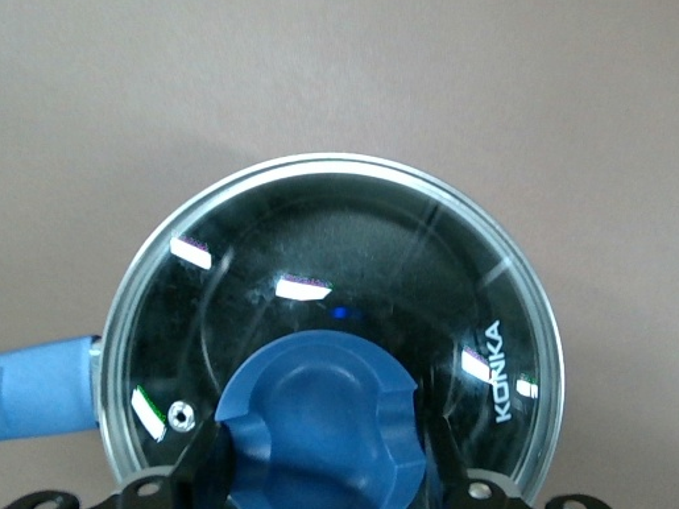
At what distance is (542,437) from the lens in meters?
0.190

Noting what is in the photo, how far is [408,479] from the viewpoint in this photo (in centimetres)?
14.8

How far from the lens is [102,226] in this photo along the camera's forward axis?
0.930 ft

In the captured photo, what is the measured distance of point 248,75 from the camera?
274mm

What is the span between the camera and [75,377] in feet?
0.694

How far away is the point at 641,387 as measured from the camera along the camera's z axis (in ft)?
0.930

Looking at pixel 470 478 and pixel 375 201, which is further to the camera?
pixel 375 201

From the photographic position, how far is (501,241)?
0.190 meters

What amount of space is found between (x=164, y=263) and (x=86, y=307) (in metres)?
0.124

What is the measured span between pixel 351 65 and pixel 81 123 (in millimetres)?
149

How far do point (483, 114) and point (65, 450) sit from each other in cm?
30.1

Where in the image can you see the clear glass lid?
(330, 255)

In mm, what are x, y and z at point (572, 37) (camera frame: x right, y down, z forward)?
(126, -117, 267)

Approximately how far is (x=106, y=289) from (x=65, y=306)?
2.5 centimetres

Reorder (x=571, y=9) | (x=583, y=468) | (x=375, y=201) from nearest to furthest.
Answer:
(x=375, y=201) < (x=571, y=9) < (x=583, y=468)

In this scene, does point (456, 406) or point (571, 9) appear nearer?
point (456, 406)

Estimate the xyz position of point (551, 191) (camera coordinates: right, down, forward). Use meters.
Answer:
(0.117, -0.034, 0.275)

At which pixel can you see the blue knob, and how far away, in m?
[323, 433], 0.153 m

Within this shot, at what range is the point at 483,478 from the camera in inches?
4.70
